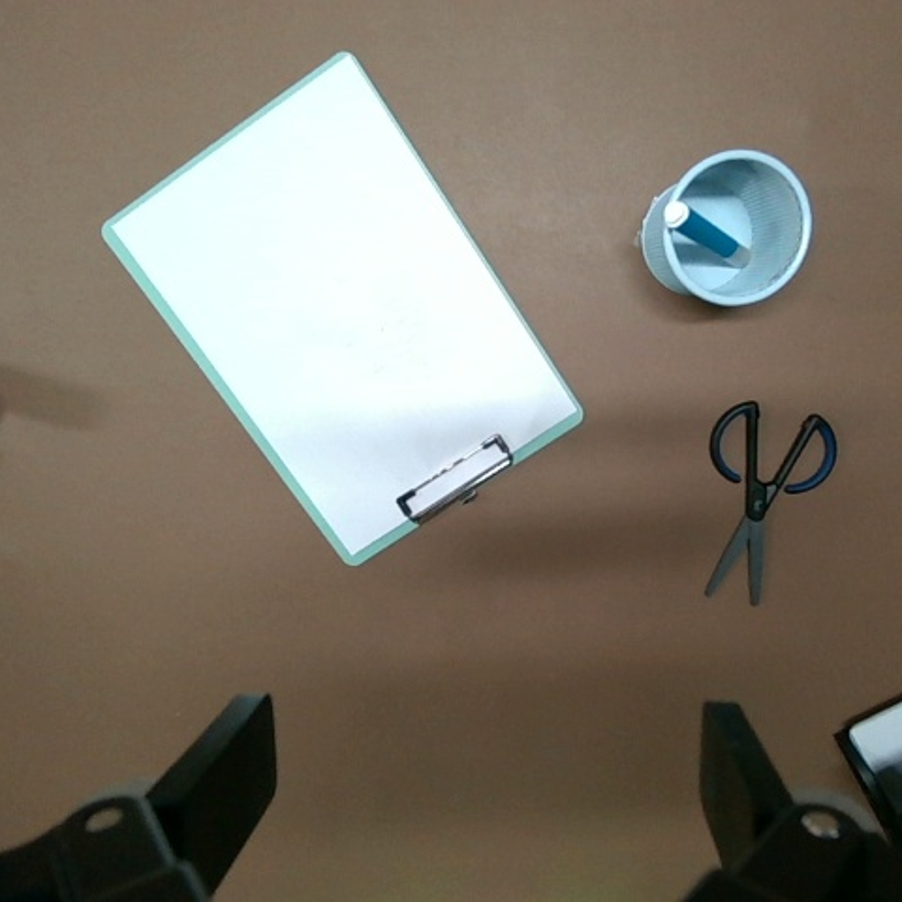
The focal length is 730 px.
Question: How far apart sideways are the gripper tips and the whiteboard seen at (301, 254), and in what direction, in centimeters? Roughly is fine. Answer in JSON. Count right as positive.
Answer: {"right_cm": -16}

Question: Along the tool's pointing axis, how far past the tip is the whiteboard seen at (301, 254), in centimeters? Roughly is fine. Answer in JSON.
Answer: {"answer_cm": 39}

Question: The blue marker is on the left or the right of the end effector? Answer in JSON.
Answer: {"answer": "right"}

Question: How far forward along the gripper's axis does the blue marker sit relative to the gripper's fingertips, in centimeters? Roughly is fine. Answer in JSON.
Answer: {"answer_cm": 27}

